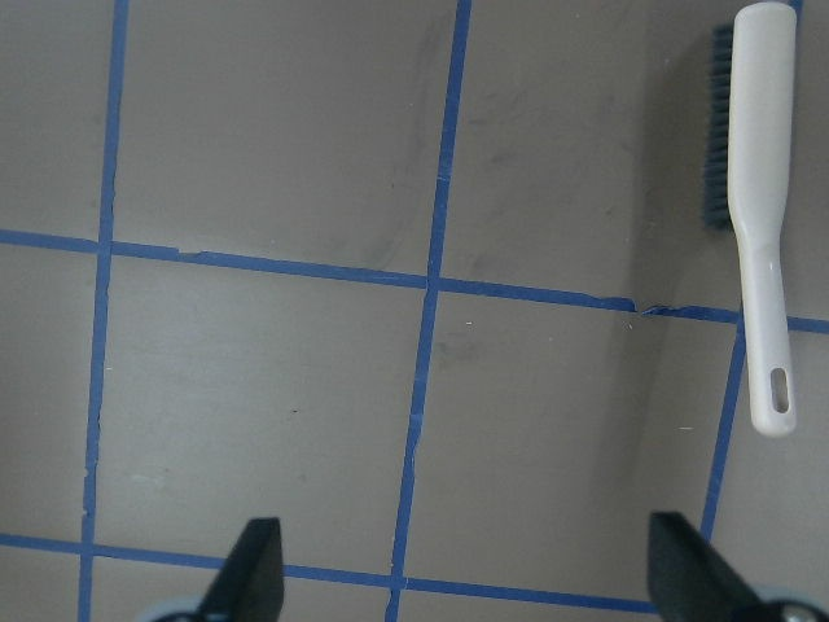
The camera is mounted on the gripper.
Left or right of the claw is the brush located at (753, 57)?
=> The answer is right.
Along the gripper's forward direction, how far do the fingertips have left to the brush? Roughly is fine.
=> Close to 24 centimeters.
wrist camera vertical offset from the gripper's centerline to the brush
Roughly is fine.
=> About 20 centimeters up.
